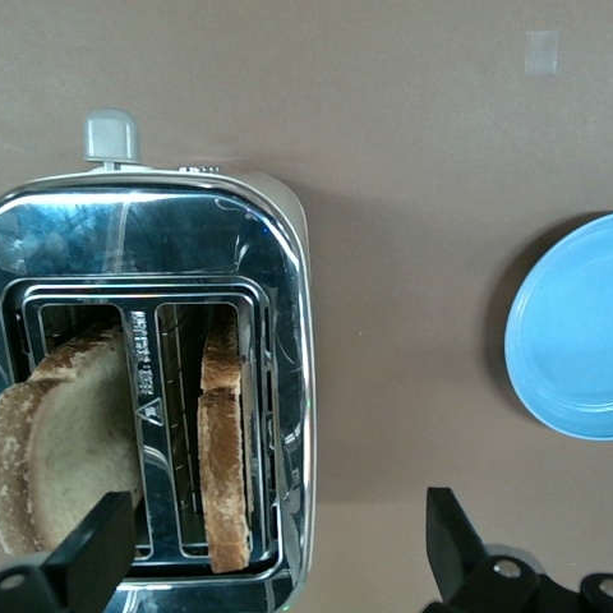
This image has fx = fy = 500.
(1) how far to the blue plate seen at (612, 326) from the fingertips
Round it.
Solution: 37 centimeters.
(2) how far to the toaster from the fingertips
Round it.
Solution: 12 centimeters.
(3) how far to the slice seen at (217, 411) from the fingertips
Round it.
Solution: 5 centimeters.
